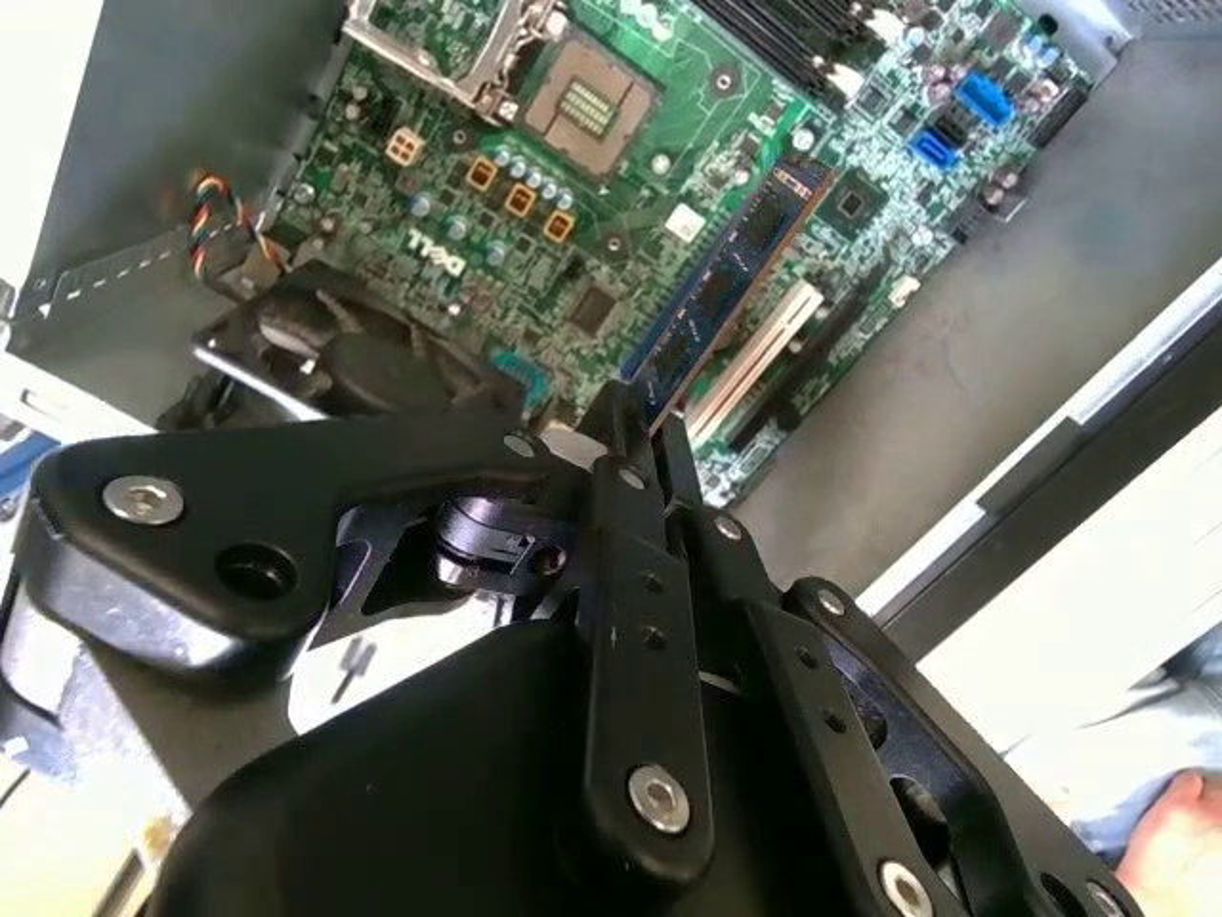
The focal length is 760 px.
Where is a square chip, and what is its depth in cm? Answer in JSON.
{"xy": [592, 104], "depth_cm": 29.5}
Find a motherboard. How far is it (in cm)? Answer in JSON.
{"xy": [684, 199], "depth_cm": 31.2}
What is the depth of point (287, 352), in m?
0.221
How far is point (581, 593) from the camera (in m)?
0.093
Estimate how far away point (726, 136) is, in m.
0.300
